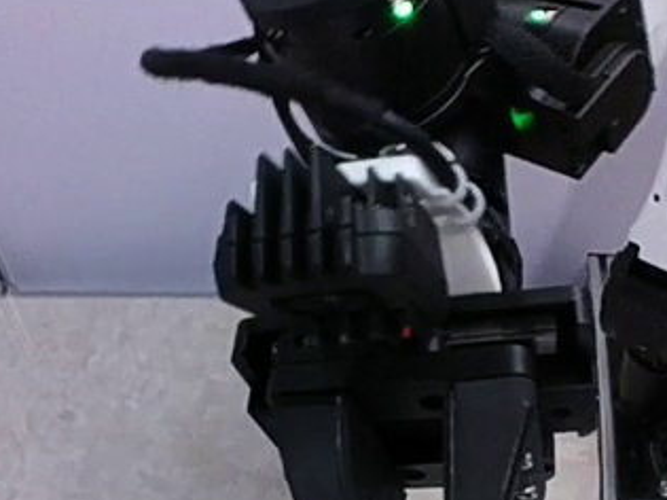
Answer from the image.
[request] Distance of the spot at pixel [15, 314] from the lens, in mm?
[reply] ~806 mm
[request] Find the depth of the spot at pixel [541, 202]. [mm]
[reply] ~722 mm
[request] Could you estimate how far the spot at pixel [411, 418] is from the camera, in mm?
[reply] ~193 mm
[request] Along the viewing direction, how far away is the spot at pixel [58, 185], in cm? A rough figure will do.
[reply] ~83 cm
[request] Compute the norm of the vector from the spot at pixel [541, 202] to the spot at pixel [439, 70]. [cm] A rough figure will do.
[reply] ~53 cm
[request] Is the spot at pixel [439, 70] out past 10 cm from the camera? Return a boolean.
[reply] true
